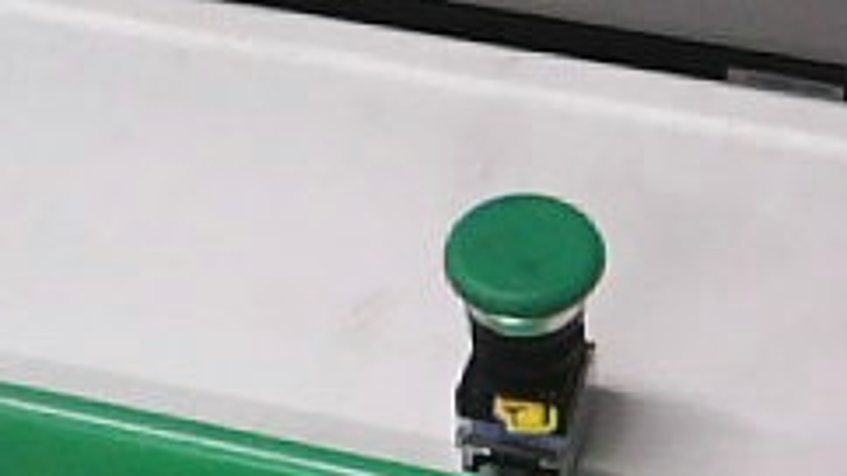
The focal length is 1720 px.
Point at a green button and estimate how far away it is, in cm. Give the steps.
Position in the image: (523, 253)
Edges: (446, 257), (603, 257)
Size in the image = 603 - 446 = 157 px
Physical size ~ 3.7 cm
Depth = focal length * physical size / size in the image = 1720 * 3.7 / 157 = 40.5 cm
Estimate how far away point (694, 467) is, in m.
0.46
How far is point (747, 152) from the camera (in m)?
0.54
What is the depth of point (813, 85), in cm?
56.6
